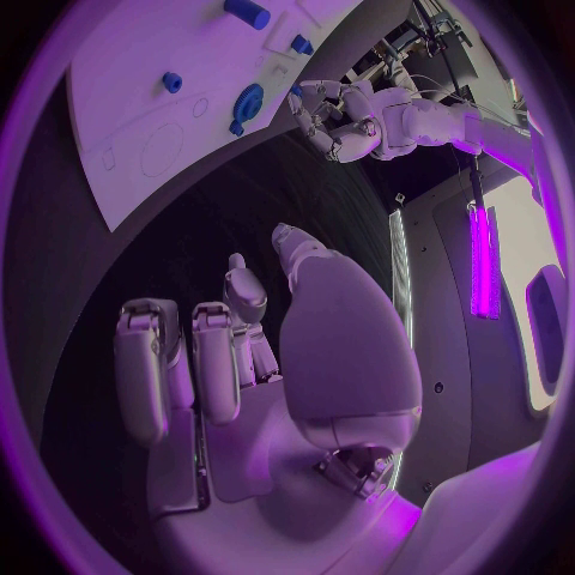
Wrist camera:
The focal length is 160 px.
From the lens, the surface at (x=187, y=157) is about 18.6 centimeters away.
